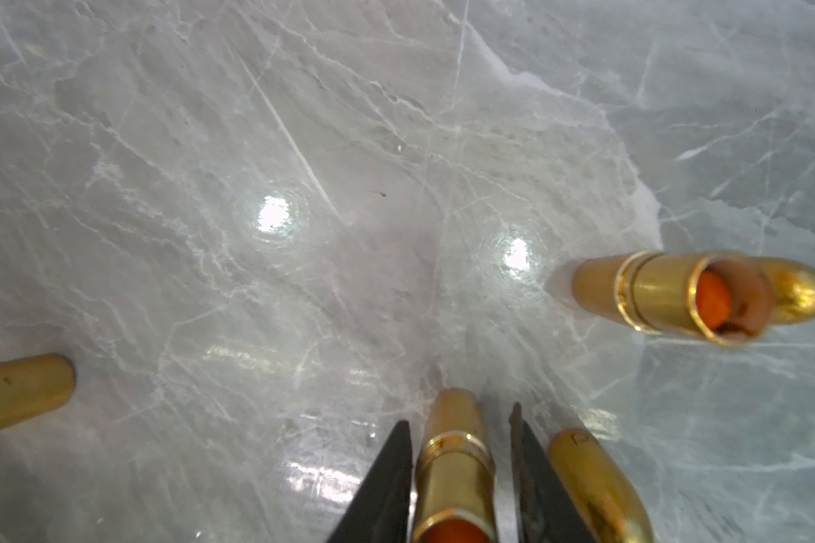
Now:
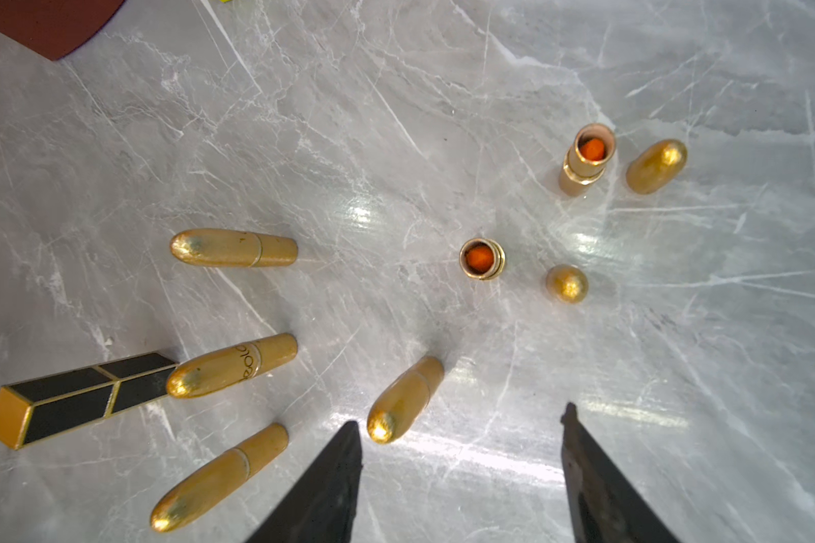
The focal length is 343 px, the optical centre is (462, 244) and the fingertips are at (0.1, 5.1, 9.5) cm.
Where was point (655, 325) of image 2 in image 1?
[714, 533]
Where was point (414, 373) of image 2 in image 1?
out of view
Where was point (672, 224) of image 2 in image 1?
[740, 369]
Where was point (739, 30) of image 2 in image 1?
out of view
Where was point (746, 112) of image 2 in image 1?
out of view
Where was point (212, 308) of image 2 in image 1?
out of view
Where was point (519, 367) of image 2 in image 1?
out of view
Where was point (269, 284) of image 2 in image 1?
[6, 449]
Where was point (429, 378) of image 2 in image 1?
out of view
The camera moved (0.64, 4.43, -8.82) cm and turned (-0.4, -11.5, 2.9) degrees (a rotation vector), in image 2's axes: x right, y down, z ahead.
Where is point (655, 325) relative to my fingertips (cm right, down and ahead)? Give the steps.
In image 1: (714, 533)
Lens distortion: small
With the camera's turn undone = (714, 533) rotated by (0.4, 11.5, -2.9) degrees = (857, 570)
Disparity in y = 570 - 325 = 245 px
Pixels from centre = 570 - 244 = 326 px
Depth = (focal length · move down - pixels from centre · move ahead) / disparity = (343 · 4.43 - 326 · (-8.82)) / 245 = (1519.49 - (-2875.32)) / 245 = 4394.81 / 245 = 17.9 cm
Right of the camera ≈ 10.1 cm
Down from the camera ≈ 4.0 cm
From the fingertips = (right, down, depth) - fingertips = (10.1, 4.0, 17.9) - (0.1, 5.1, 9.5) = (10.0, -1.1, 8.4) cm
Between the fingers? no
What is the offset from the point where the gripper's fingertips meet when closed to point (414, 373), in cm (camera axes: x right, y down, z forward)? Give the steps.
In image 1: out of view, so can't triangulate
Depth ≈ 17.3 cm
Right of the camera ≈ -2.4 cm
Down from the camera ≈ 6.1 cm
From the fingertips = (right, down, depth) - fingertips = (-2.4, 6.1, 17.3) - (0.1, 5.1, 9.5) = (-2.5, 1.0, 7.8) cm
Between the fingers? no
